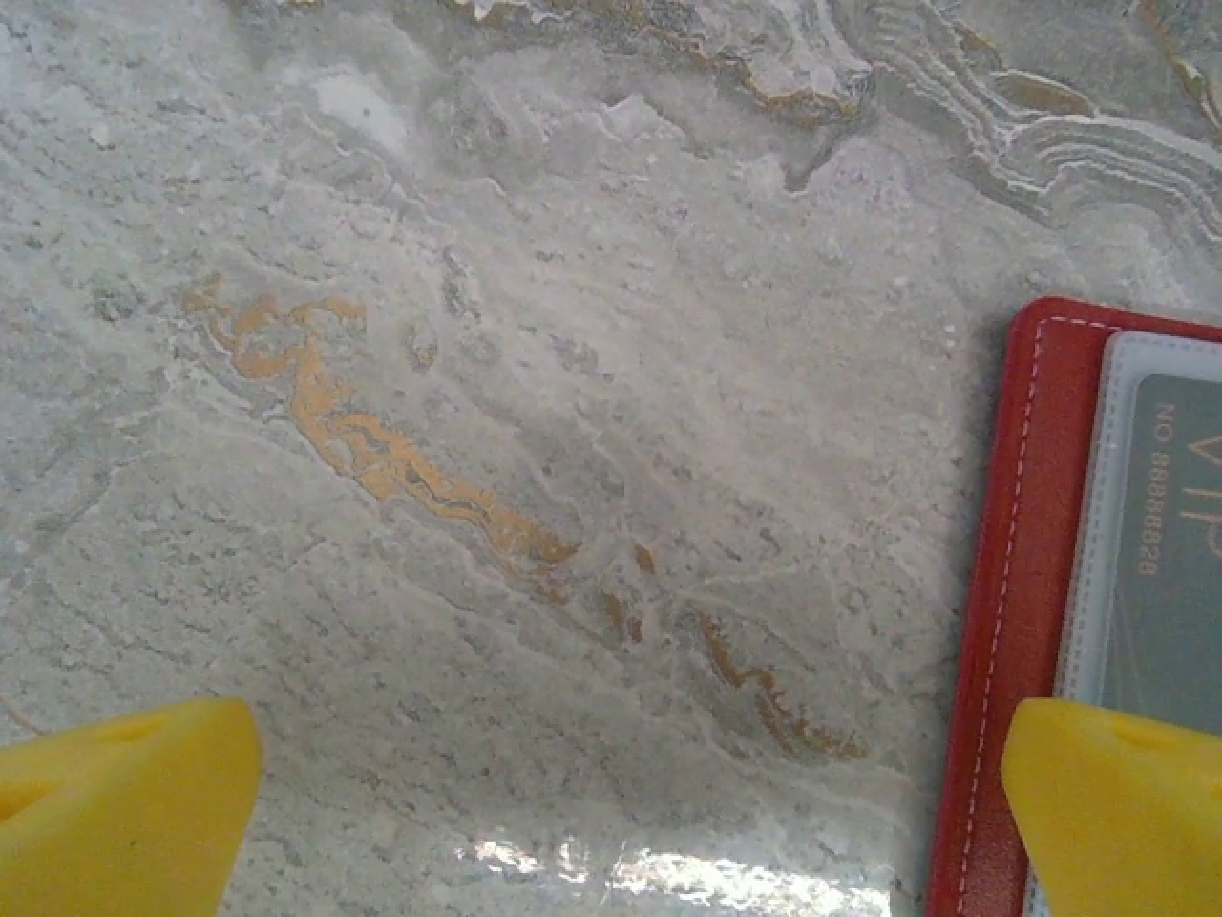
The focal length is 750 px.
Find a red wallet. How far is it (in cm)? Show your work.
Pixel: (1058, 335)
Opposite edges: (934, 853), (1124, 312)
Size in the image = √((1124 - 934)² + (853 - 312)²) = 573 px
Physical size ≈ 8.7 cm
Distance = focal length × physical size / size in the image = 750 × 8.7 / 573 = 11.4 cm
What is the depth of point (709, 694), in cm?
11.6
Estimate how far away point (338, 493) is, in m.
0.115
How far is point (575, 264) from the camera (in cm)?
11.6
